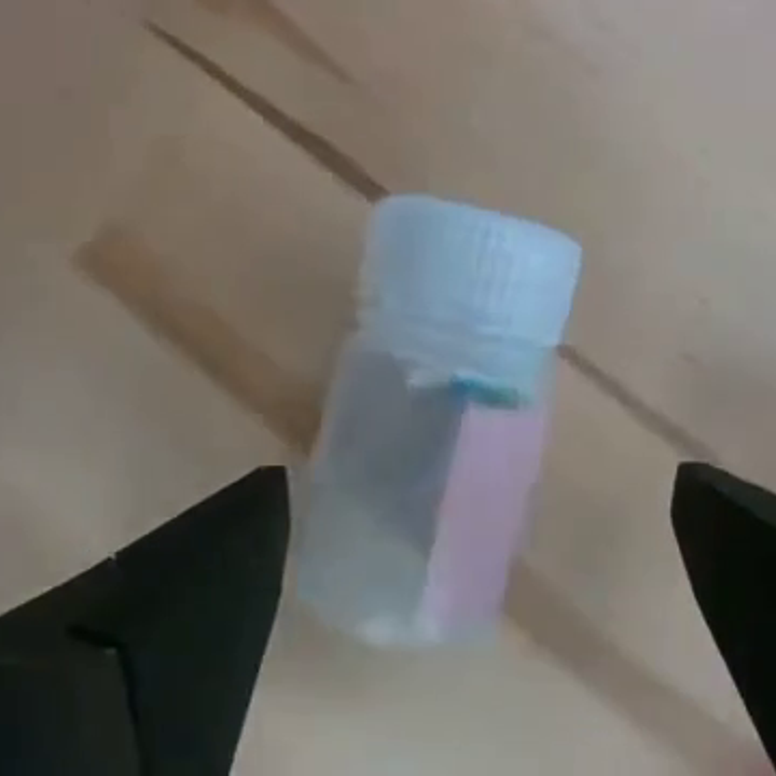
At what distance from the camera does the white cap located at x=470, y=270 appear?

10.5 cm.

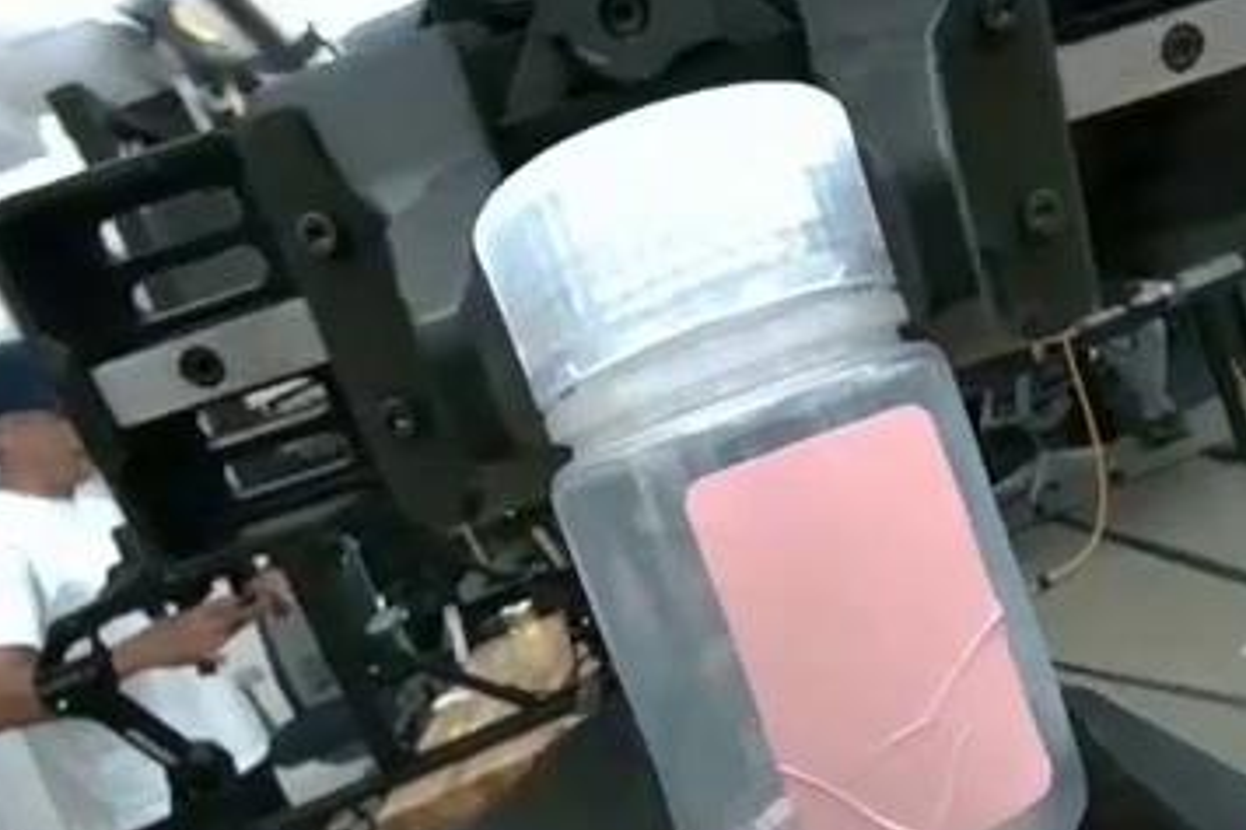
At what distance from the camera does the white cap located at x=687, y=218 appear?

8.1 cm.

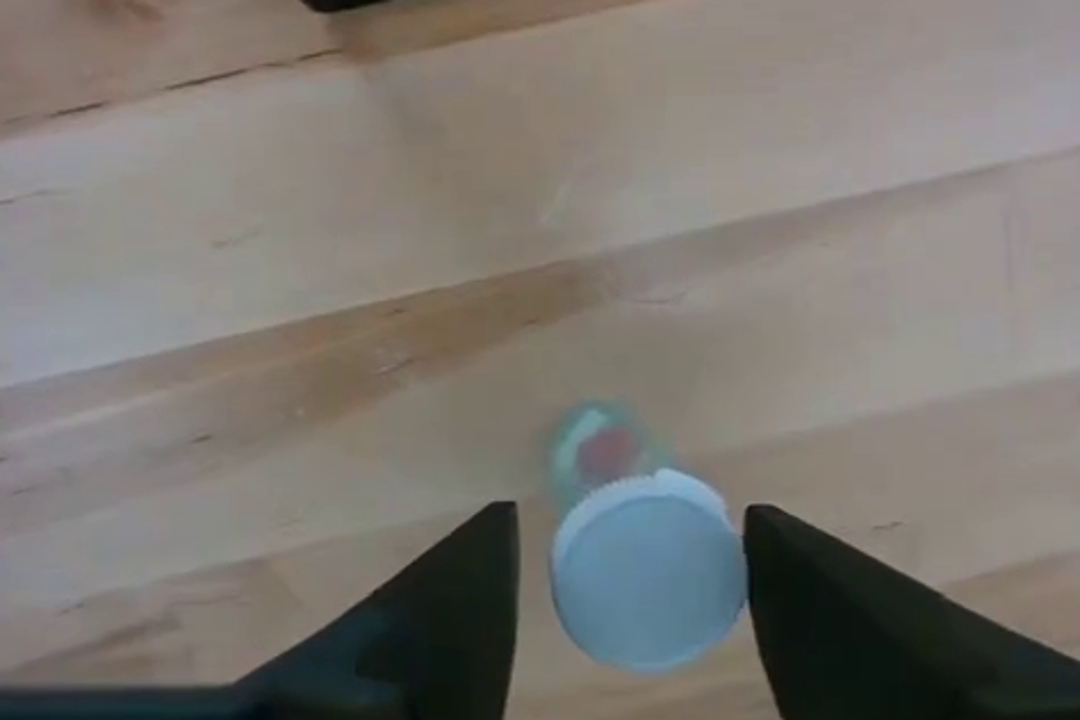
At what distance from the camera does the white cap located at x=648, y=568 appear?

9.6 cm.

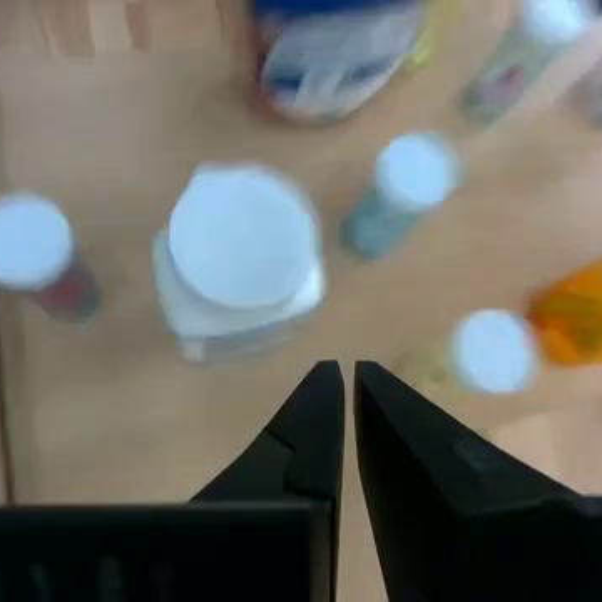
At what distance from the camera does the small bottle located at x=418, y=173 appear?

18.0 cm.

